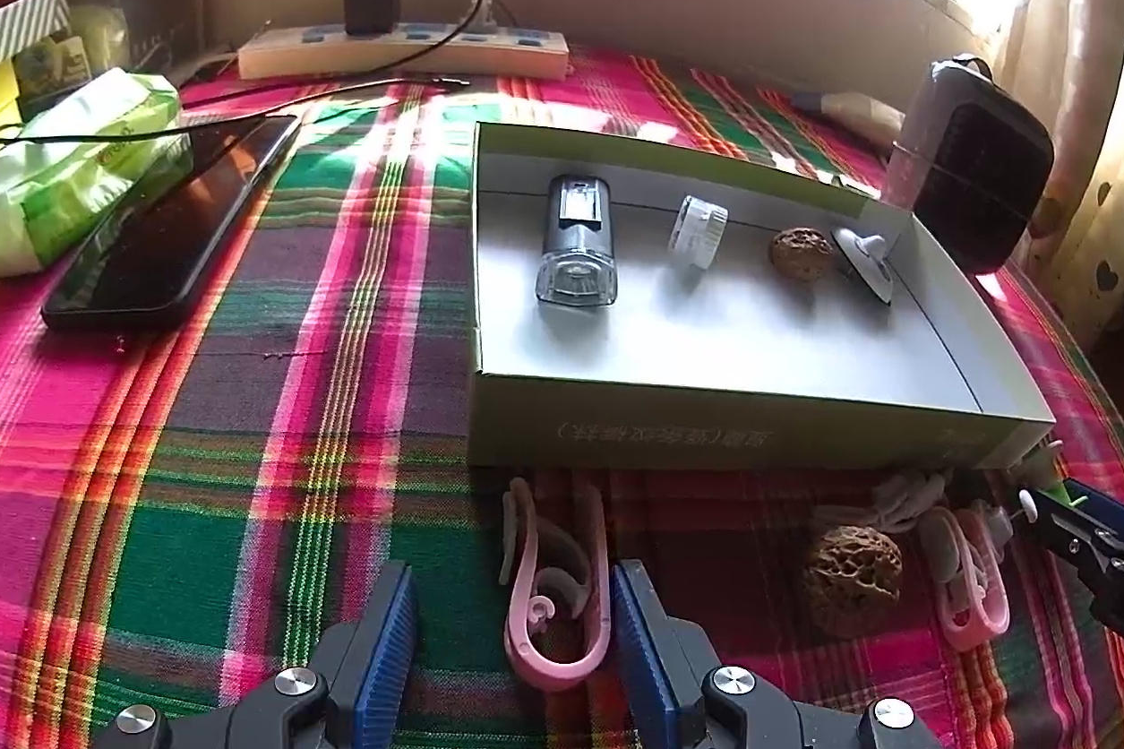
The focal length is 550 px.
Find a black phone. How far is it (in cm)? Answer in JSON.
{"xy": [141, 271], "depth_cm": 16.9}
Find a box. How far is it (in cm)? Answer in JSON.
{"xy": [738, 365], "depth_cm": 18.3}
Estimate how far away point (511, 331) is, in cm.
17.6
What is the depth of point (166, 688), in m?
0.102
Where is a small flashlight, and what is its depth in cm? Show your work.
Pixel: (579, 271)
Endpoints: (545, 237), (612, 244)
Apparent size = sqrt((612 - 545)**2 + (244 - 237)**2) = 67 px
True size ~ 2.3 cm
Depth = focal length * true size / apparent size = 550 * 2.3 / 67 = 18.9 cm
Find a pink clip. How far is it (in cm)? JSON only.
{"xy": [579, 587], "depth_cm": 12.8}
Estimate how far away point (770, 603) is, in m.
0.132
